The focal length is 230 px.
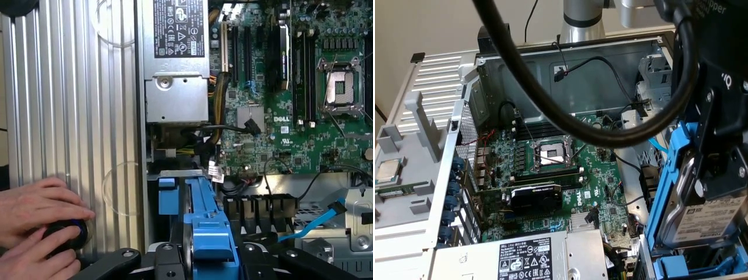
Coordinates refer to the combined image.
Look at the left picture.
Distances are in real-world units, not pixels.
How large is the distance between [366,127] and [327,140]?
7.3cm

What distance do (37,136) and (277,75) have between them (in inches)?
15.92

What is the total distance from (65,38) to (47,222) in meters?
0.304

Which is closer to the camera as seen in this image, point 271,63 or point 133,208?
point 271,63

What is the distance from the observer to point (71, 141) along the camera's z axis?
399 millimetres

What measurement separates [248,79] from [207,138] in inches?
5.19

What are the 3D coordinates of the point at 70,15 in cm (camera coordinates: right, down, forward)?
(-20.0, -21.9, 39.3)

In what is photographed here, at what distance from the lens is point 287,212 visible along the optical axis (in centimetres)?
31.3

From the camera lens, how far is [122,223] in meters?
0.405

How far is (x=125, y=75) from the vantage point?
0.398 meters

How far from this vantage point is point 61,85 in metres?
0.396

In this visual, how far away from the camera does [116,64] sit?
0.397 metres

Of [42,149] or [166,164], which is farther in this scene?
[42,149]

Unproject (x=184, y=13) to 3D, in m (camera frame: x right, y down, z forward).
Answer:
(-0.002, -0.130, 0.228)

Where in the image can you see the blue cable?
(314, 222)

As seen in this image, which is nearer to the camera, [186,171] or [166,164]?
[186,171]

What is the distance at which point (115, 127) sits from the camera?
15.77 inches

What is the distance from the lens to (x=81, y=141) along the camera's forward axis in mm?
400
